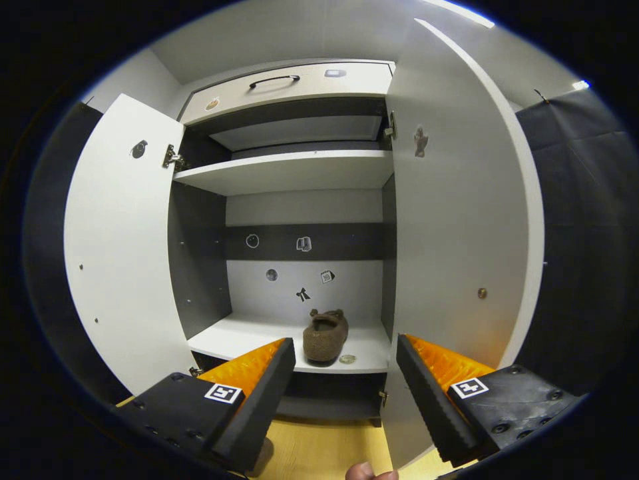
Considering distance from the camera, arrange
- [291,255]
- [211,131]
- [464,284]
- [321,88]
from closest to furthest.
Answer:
[464,284], [321,88], [211,131], [291,255]

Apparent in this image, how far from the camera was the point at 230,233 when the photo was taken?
67.0cm

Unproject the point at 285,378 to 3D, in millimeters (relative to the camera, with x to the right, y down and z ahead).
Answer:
(-24, 98, 108)

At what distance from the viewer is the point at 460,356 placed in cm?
8.3

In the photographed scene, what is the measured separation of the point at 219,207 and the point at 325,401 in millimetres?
715

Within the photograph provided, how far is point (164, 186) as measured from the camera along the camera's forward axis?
35.7 cm

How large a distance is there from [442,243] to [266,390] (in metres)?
0.180

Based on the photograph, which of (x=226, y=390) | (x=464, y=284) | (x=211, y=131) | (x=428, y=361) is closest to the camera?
(x=226, y=390)

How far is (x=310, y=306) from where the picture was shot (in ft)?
2.103

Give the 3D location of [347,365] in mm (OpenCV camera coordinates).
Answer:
(51, 288, 361)

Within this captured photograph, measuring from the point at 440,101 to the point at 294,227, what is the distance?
55.8cm

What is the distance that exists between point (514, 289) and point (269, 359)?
0.479 feet

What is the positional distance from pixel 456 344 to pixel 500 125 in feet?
0.571

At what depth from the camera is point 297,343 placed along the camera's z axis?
1.547ft

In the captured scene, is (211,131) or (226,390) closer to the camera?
(226,390)

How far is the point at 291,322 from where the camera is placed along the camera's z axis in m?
0.612

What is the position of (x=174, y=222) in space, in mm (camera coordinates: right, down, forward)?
(-339, -48, 414)

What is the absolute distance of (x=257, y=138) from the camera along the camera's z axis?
21.32 inches

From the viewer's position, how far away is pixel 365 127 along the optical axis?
1.559 ft

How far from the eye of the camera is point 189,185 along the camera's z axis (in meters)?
0.457

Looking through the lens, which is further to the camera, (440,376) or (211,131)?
(211,131)

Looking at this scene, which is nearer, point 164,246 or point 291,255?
point 164,246

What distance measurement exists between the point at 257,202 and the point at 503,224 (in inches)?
26.08
